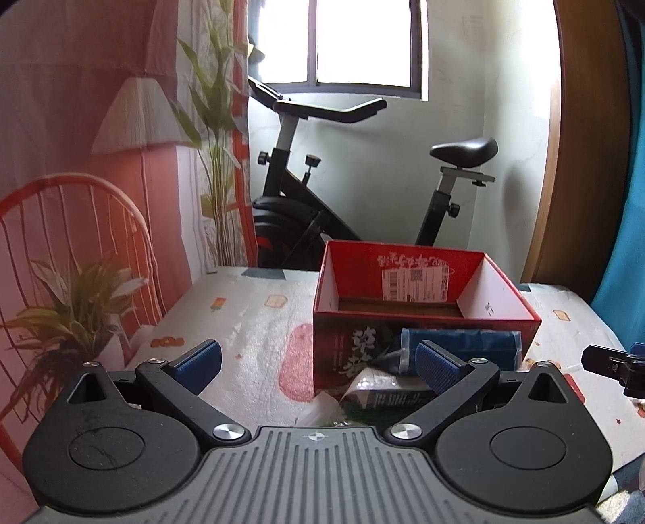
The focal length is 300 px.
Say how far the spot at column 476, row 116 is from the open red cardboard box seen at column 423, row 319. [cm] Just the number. 115.8
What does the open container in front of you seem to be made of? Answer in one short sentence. It seems to be made of cardboard.
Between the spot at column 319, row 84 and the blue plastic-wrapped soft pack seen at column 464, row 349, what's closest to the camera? blue plastic-wrapped soft pack seen at column 464, row 349
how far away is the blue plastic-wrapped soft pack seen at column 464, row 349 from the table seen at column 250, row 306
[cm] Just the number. 40.6
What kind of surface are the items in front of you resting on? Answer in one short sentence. They rest on a pale, shiny surface with a colourful printed pattern.
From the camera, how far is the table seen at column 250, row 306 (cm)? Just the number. 56.1
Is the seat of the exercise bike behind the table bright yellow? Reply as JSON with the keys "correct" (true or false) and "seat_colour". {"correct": false, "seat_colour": "black"}
